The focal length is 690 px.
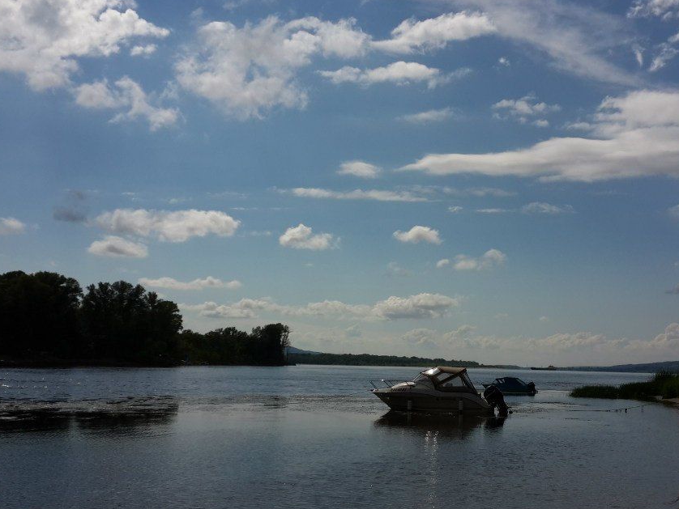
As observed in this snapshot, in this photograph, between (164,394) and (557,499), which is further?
(164,394)

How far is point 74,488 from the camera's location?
17.8m

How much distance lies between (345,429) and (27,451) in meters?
16.1

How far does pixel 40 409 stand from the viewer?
43.4m

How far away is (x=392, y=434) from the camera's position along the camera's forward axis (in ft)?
112

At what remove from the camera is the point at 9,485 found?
18.0 metres

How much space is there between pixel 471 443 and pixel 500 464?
25.0 ft

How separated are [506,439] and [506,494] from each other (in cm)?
1645

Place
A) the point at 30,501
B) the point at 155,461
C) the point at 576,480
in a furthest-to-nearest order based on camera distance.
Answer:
the point at 155,461 > the point at 576,480 > the point at 30,501

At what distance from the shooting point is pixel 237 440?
29.4 metres

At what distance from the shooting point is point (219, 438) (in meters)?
30.3

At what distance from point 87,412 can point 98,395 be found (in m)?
18.5

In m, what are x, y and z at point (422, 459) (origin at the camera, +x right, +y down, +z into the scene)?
(3.09, 7.59, 25.03)

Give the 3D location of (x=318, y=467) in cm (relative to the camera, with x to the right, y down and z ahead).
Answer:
(-66, 681, 2189)

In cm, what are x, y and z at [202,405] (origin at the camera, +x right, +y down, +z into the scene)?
(-987, 1112, 5115)

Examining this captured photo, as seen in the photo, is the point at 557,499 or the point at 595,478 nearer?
the point at 557,499

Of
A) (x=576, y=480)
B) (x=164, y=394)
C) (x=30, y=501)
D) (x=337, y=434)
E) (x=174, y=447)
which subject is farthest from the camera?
(x=164, y=394)

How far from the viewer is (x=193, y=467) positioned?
2172 centimetres

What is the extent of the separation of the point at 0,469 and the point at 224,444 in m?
9.02

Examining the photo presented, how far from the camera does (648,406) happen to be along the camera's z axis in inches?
2087

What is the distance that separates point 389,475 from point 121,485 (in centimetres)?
754

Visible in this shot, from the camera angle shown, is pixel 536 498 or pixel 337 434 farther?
pixel 337 434

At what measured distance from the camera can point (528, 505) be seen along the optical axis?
1556 cm
